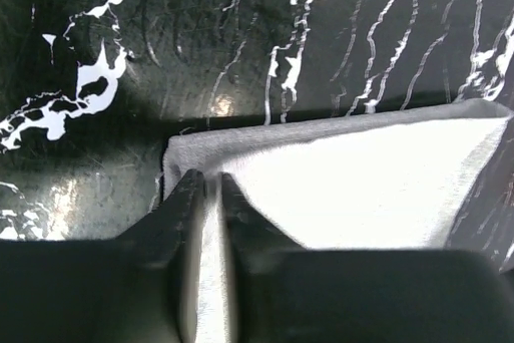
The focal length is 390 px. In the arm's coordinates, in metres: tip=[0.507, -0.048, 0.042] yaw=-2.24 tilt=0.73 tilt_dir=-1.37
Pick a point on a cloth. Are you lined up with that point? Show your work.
Cloth: pixel (383, 181)
Where the gripper would land if lowered vertically: (184, 158)
Offset right in the image ≈ 0.130 m
Offset up in the image ≈ -0.039 m
Image right, in the arm's axes = (cos(yaw), sin(yaw)) = (cos(-2.24), sin(-2.24)) = (-0.620, -0.784)
Image up, in the arm's axes = (-sin(yaw), cos(yaw)) = (0.784, -0.620)
Move = offset right × image right + offset up × image up = 0.130 × (-0.620, -0.784) + (-0.039) × (0.784, -0.620) = (-0.111, -0.078) m
Target = tip + move = (0.507, -0.048) + (-0.111, -0.078) = (0.396, -0.126) m
Length of the move = √((-0.111)² + (-0.078)²) = 0.136 m
Lined up (within 0.02 m)? 0.136 ≥ 0.02, so no
